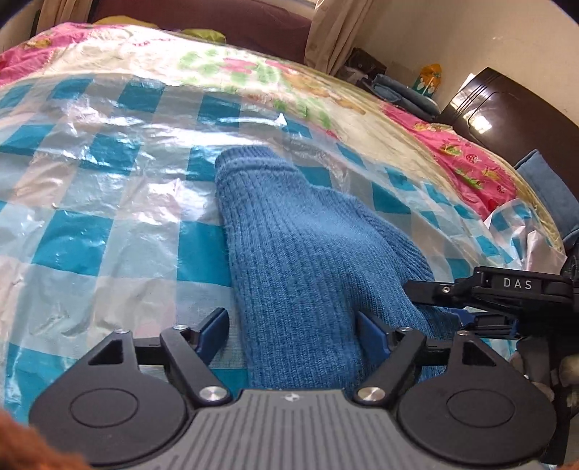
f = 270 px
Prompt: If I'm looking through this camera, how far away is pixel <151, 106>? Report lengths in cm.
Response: Close to 26.3 cm.

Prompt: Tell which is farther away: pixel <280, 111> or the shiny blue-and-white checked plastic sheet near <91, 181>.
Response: That would be pixel <280, 111>.

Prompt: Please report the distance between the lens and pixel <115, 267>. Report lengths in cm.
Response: Pixel <115, 267> sits about 15.0 cm away.

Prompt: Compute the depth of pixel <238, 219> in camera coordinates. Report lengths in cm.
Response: Around 17.6 cm.

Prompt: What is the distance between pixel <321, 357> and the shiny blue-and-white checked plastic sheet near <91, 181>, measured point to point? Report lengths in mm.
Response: Roughly 225 mm.

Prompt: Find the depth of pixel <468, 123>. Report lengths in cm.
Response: Pixel <468, 123> sits about 102.5 cm away.

